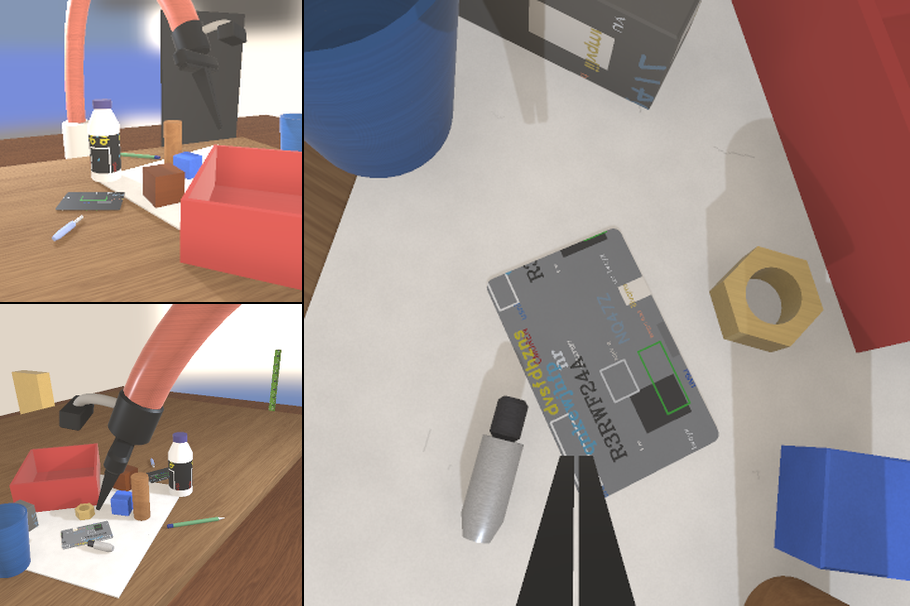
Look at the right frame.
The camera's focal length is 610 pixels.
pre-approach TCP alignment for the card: 1 cm to the right / 0 cm up.
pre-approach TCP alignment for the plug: 3 cm to the left / 2 cm down.
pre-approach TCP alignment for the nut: 8 cm to the right / 3 cm up.
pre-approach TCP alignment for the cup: 6 cm to the left / 9 cm up.
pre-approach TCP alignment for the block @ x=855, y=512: 8 cm to the right / 3 cm down.
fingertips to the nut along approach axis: 8 cm.
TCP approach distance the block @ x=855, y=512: 3 cm.
